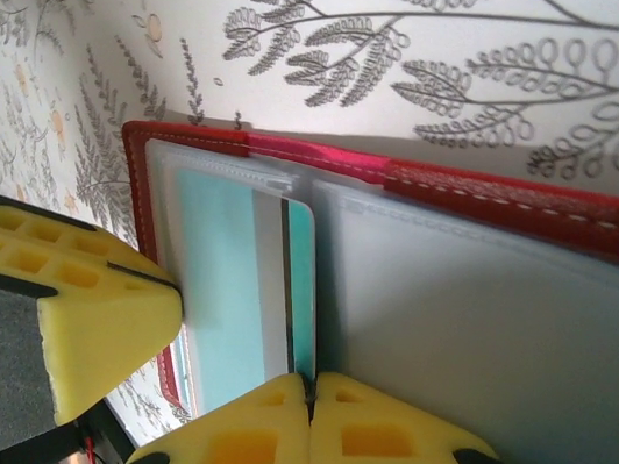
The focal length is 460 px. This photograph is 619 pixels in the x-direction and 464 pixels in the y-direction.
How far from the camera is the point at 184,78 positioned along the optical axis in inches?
4.74

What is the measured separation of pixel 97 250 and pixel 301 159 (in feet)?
0.267

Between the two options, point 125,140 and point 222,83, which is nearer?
point 222,83

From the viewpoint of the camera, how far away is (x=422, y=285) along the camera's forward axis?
72mm

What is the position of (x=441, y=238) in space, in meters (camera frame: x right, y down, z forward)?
(0.019, 0.001, 0.067)

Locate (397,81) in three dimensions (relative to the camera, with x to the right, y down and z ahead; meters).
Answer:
(0.014, -0.024, 0.072)

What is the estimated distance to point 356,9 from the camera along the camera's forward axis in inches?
2.91

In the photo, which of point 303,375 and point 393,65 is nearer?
point 393,65

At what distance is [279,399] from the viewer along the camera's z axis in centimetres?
8.1

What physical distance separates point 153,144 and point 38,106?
0.154 meters

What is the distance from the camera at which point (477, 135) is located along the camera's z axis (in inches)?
2.56

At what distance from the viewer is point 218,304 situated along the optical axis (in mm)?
120

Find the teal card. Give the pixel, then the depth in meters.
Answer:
[233,272], 0.111 meters

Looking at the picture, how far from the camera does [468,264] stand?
65 mm

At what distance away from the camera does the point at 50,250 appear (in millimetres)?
118

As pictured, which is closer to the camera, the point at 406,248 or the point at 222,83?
the point at 406,248

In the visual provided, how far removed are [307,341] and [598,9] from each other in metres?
0.070

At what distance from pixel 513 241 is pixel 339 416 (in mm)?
38
